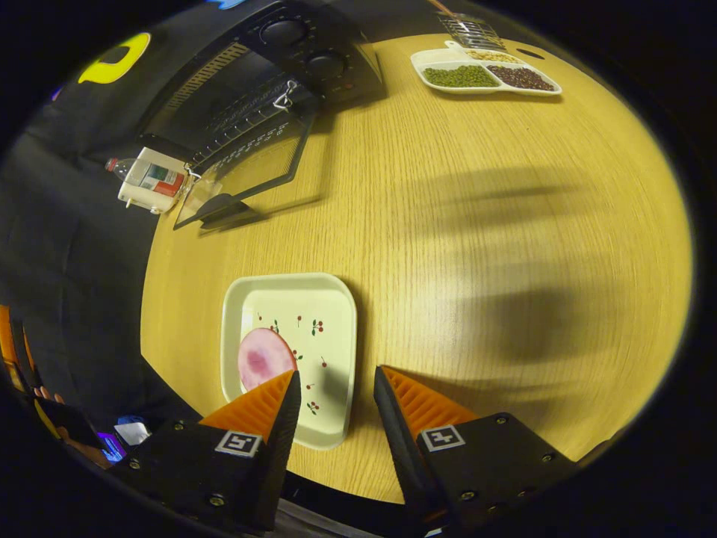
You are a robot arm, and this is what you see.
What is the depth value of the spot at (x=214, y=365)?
22.1cm
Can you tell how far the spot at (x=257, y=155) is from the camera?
20.7cm
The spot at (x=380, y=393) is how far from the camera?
11.6cm
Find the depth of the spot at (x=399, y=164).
17.2cm
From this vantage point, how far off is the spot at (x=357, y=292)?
16.4cm
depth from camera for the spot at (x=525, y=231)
11.9cm
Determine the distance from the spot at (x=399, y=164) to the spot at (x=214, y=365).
30.2cm
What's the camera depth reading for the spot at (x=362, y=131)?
19.9cm
